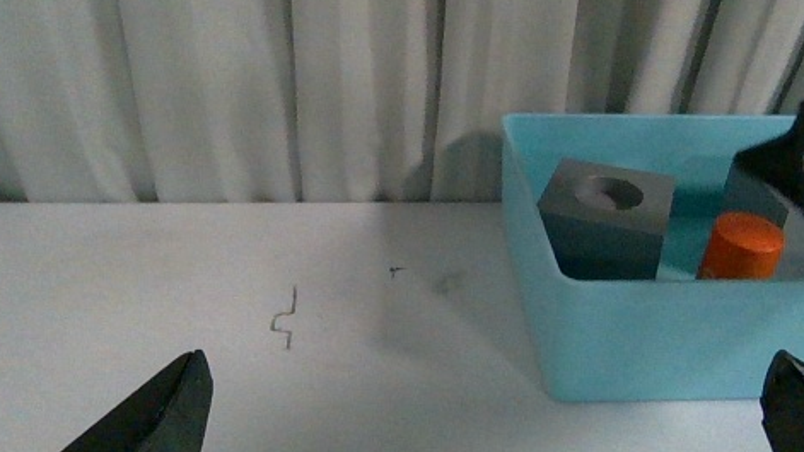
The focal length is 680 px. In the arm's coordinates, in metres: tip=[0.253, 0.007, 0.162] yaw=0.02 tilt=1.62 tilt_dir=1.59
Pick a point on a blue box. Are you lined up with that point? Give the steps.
Blue box: pixel (618, 350)
Going straight down, the gripper lands: below the image
Error right in the image: about 0.123 m
Error up in the image: about 0.240 m
Image right, in the arm's axes = (cos(yaw), sin(yaw)) = (cos(0.02), sin(0.02)) = (1.000, 0.020)
Image up, in the arm's axes = (-sin(yaw), cos(yaw)) = (-0.020, 1.000)
Move = error right * image right + error up * image up = 0.123 * (1.000, 0.020) + 0.240 * (-0.020, 1.000) = (0.118, 0.242) m
Goal = tip + move = (0.253, 0.007) + (0.118, 0.242) = (0.371, 0.249) m
Distance to move = sqrt(0.118^2 + 0.242^2) = 0.269 m
Lined up (within 0.02 m)? 0.269 >= 0.02, so no
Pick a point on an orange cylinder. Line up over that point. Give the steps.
Orange cylinder: pixel (746, 241)
Going straight down, the gripper lands: below the image
Error right in the image: about 0.222 m
Error up in the image: about 0.310 m
Image right, in the arm's axes = (cos(yaw), sin(yaw)) = (cos(0.02), sin(0.02)) = (1.000, 0.020)
Image up, in the arm's axes = (-sin(yaw), cos(yaw)) = (-0.020, 1.000)
Move = error right * image right + error up * image up = 0.222 * (1.000, 0.020) + 0.310 * (-0.020, 1.000) = (0.216, 0.314) m
Goal = tip + move = (0.253, 0.007) + (0.216, 0.314) = (0.469, 0.321) m
Distance to move = sqrt(0.216^2 + 0.314^2) = 0.381 m
Lined up before the move (within 0.02 m)? 0.381 >= 0.02, so no
